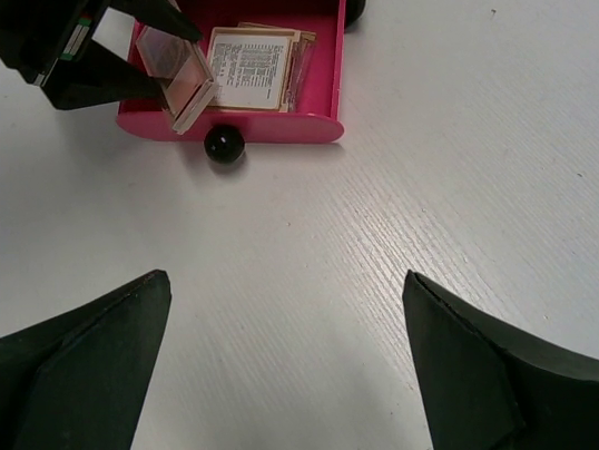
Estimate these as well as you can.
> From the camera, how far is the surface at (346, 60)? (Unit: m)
0.365
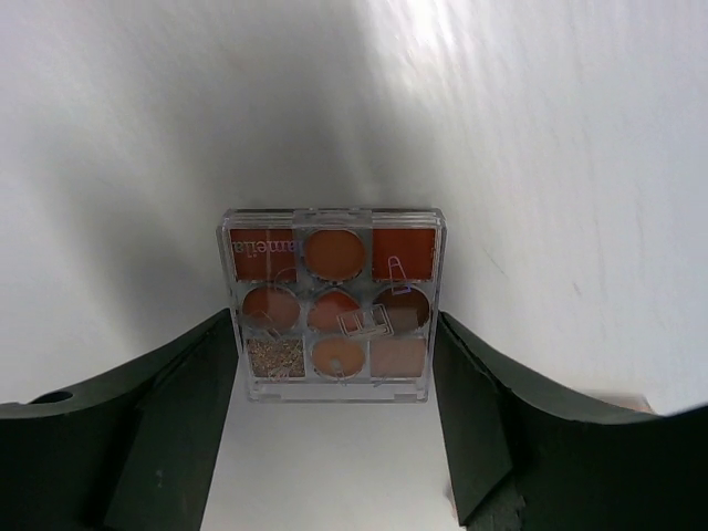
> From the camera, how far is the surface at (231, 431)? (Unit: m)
0.179
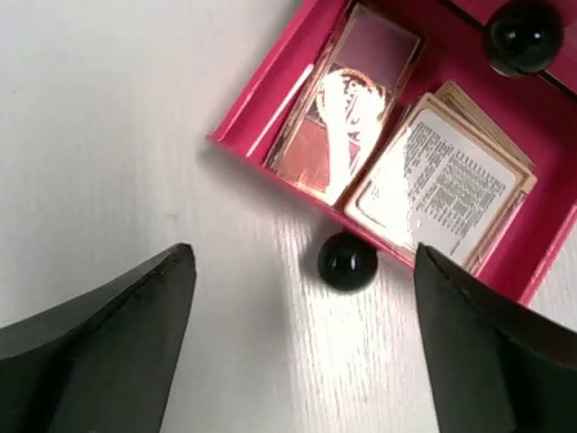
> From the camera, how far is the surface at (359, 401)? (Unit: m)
0.265
